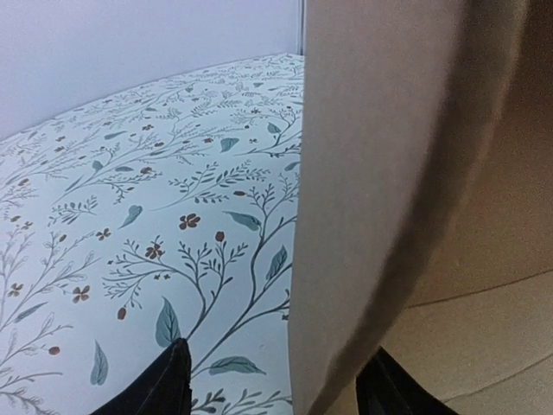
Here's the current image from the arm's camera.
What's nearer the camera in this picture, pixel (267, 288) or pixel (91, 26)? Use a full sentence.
Of pixel (267, 288) and pixel (91, 26), nearest the camera position is pixel (267, 288).
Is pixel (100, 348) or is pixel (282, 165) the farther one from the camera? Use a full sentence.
Comparing pixel (282, 165) and pixel (100, 348), the more distant object is pixel (282, 165).
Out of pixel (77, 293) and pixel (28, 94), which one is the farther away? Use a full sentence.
Of the two, pixel (77, 293) and pixel (28, 94), the farther is pixel (28, 94).
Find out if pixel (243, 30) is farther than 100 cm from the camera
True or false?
false
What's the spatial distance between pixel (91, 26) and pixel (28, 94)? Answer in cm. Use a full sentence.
The actual distance between pixel (91, 26) and pixel (28, 94) is close to 16.3 cm.
